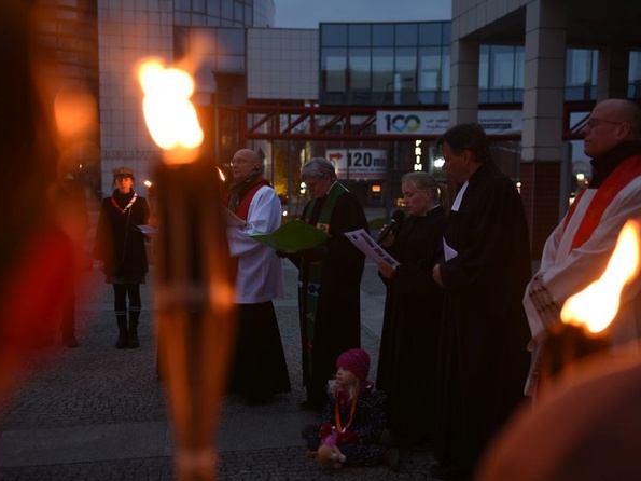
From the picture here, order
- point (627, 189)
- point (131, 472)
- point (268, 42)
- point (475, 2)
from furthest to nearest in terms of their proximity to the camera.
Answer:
point (268, 42), point (475, 2), point (131, 472), point (627, 189)

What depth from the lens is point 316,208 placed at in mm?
5134

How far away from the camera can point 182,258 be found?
151cm

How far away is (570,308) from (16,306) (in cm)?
228

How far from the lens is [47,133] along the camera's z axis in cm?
151

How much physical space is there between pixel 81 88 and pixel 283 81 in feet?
166

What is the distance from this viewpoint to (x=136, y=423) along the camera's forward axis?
16.0 feet

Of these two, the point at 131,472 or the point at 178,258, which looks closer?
the point at 178,258

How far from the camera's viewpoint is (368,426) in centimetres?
423

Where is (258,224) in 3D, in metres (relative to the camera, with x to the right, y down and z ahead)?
(-0.50, -0.12, 5.33)

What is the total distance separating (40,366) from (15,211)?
214 inches

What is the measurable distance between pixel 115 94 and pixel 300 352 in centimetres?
3489

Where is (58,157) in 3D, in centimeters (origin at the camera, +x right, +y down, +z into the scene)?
(-62, -20, 159)

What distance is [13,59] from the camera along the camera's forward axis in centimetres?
136

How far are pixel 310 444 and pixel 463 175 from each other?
1.93 meters

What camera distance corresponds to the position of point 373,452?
410 cm

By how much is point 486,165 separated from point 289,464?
7.14ft

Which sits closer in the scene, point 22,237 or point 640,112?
point 22,237

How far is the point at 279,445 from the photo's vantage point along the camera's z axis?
4.44m

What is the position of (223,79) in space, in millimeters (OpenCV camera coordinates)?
(-7326, -12180, 50512)

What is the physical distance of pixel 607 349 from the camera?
2881 mm

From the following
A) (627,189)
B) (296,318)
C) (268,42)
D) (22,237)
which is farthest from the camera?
(268,42)

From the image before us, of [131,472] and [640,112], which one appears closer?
[640,112]
